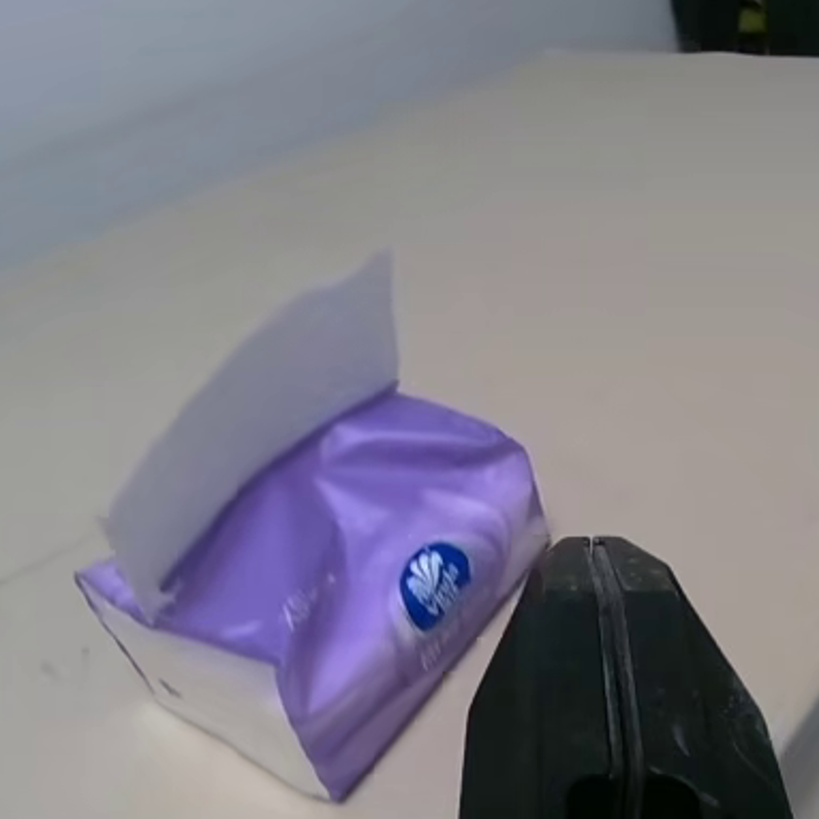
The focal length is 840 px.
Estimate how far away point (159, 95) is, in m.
1.227
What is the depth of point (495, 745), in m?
0.077
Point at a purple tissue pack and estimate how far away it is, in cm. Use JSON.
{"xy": [323, 531], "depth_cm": 23.9}
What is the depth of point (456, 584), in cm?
24.4
